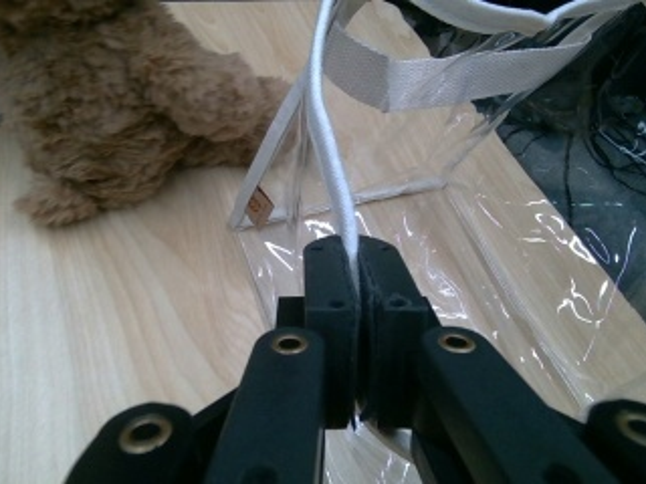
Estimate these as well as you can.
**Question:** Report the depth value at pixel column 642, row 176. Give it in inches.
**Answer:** about 65.2 in

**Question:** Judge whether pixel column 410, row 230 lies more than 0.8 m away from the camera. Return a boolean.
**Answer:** false

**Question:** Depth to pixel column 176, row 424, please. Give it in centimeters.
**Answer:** about 5.7 cm

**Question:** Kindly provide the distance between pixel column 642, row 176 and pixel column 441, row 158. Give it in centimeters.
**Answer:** about 164.5 cm

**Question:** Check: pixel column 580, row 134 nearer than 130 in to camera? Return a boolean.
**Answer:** true

